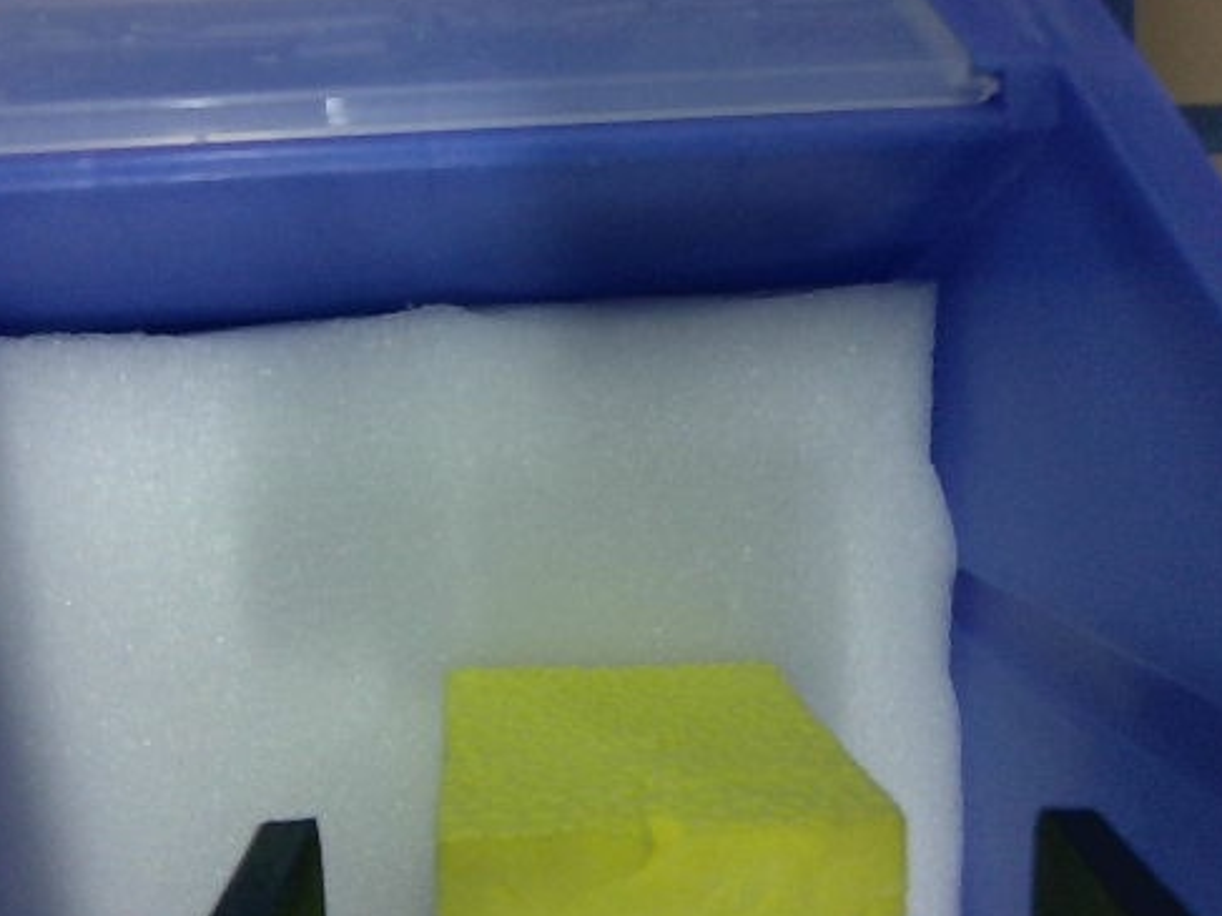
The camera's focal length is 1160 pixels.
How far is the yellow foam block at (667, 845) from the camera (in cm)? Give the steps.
Real size ≈ 5.8 cm
Edges: (440, 845), (902, 845)
Size in the image = 902 − 440 = 462 px
Distance = focal length × real size / size in the image = 1160 × 5.8 / 462 = 14.6 cm
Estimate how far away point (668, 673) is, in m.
0.201
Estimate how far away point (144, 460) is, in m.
0.190
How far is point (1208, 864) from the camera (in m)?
0.144
